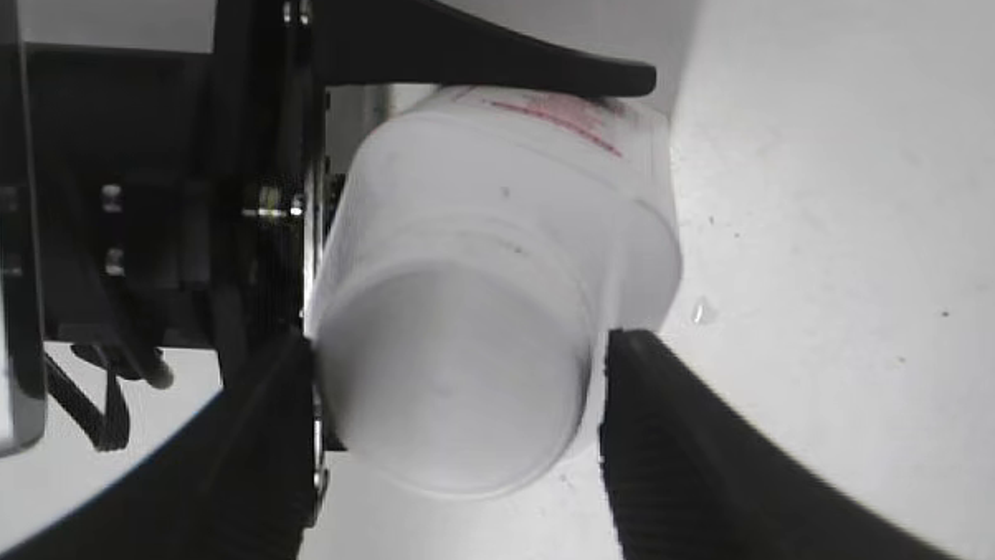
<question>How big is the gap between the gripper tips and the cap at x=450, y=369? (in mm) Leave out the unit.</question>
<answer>16</answer>
